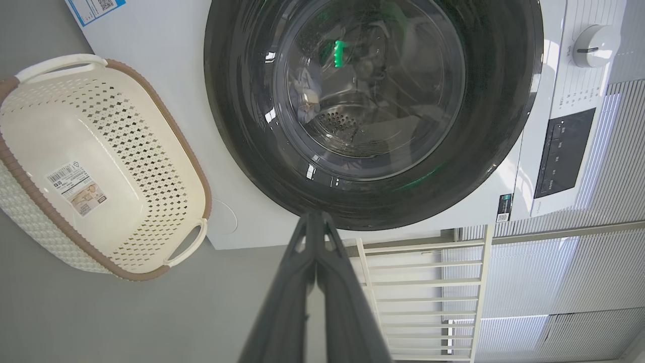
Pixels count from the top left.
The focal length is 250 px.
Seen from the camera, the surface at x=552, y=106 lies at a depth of 33.0cm.
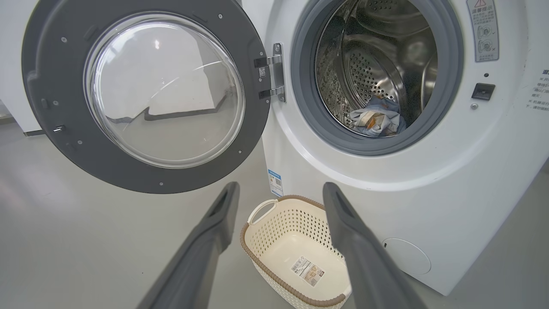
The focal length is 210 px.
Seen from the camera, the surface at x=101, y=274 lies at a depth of 58.7cm.
